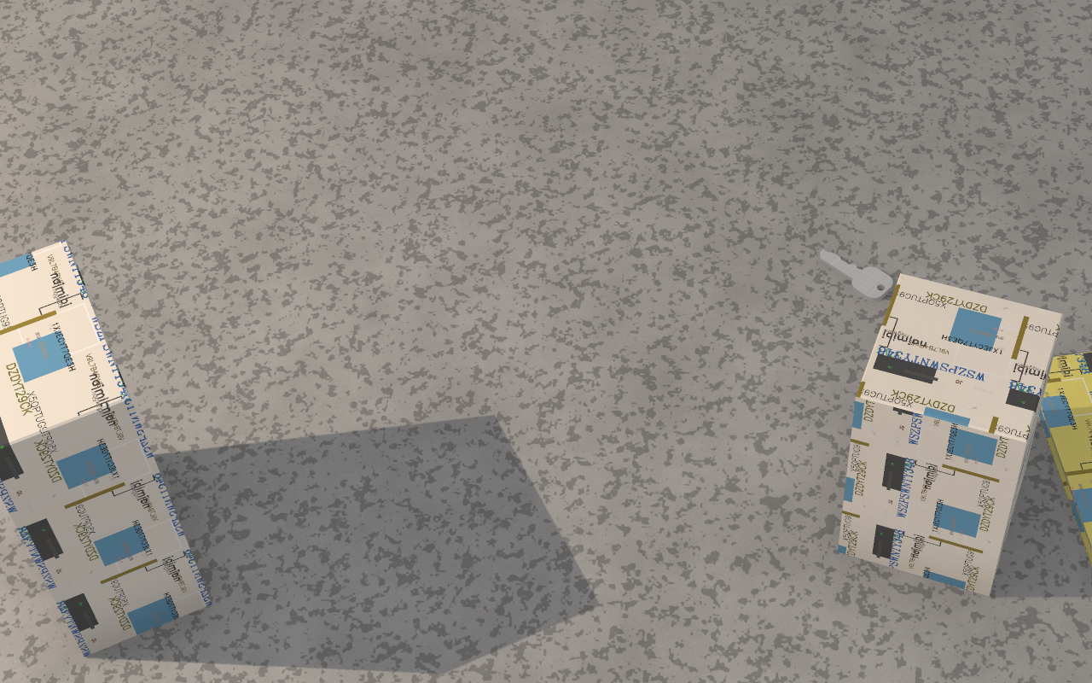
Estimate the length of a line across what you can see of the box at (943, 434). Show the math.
Actual span ~ 7.3 cm
Edges: (854, 412), (1028, 455)
Span in the image = sqrt((1028 - 854)**2 + (455 - 412)**2) = 179 px
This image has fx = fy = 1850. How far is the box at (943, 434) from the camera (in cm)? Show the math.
Distance from the camera = focal length * actual span / span in the image = 1850 * 7.3 / 179 = 75.4 cm
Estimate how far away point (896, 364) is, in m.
0.78
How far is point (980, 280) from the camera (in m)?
0.96
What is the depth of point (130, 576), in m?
0.83
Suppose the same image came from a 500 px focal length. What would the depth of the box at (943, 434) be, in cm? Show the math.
Distance from the camera = focal length * actual span / span in the image = 500 * 7.3 / 179 = 20.4 cm
